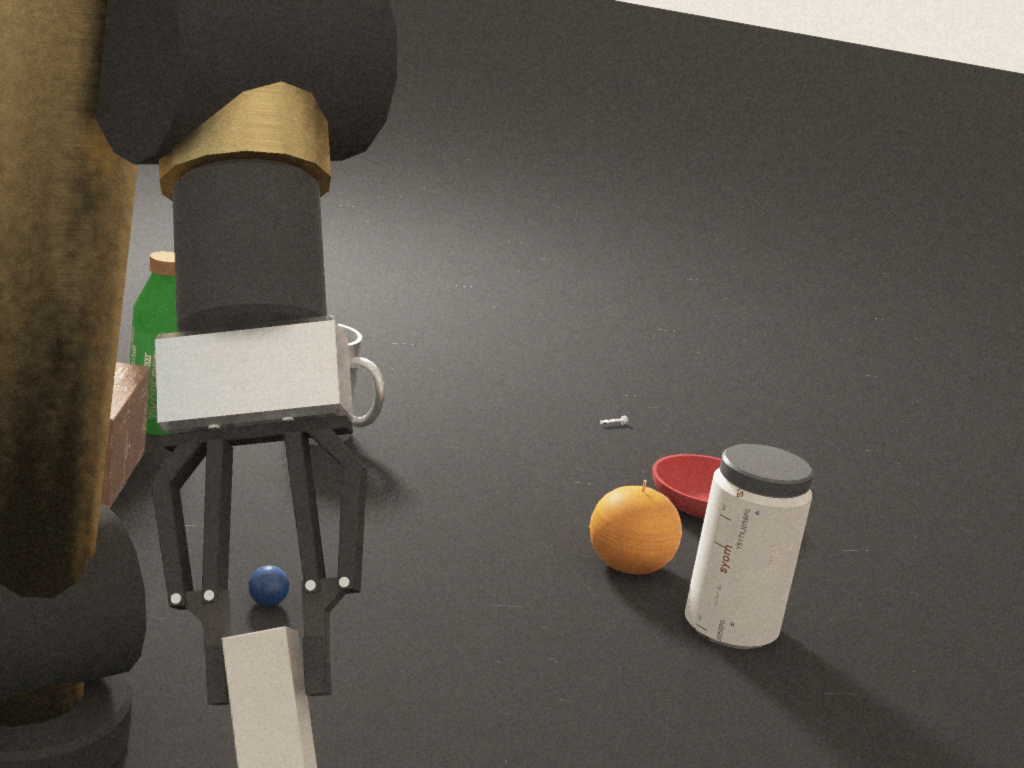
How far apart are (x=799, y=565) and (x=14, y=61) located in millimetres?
844

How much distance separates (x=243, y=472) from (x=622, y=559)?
35.2cm

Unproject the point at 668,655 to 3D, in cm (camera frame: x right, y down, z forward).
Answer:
(12.0, 20.8, 115.3)

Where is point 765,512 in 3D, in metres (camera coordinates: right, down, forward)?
(0.190, 0.096, 1.131)

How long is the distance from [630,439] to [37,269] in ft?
2.856

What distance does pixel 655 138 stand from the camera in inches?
123.39

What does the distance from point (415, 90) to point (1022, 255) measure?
4.347 ft

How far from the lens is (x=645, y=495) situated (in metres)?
1.251

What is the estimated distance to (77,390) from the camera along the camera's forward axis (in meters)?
0.813

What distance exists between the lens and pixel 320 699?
40.47 inches

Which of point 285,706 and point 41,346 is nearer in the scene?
point 285,706

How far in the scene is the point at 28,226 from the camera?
2.497ft

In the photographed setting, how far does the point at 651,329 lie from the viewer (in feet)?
6.271

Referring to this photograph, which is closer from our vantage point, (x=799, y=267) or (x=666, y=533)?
(x=666, y=533)

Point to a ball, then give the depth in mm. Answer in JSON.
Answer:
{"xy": [268, 586], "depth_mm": 1116}

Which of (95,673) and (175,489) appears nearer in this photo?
(175,489)

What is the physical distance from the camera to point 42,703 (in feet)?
2.934

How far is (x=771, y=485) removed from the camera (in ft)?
3.695
